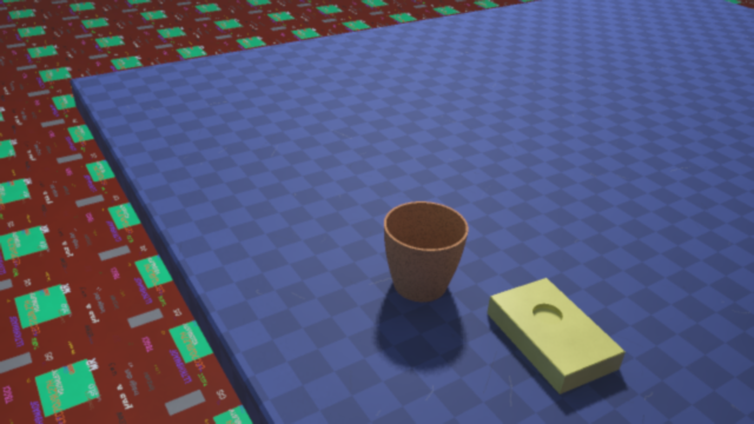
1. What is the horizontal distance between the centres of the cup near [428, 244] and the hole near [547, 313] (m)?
0.08 m.
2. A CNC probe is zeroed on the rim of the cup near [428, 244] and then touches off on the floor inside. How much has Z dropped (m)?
0.04 m.
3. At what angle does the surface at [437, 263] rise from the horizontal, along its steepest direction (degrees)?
84°.
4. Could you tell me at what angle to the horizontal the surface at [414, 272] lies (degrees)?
81°.
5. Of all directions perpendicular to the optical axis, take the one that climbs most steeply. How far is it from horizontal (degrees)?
56°.
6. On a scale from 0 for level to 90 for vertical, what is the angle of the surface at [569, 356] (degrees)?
0°.
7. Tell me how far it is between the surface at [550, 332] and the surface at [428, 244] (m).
0.09 m.
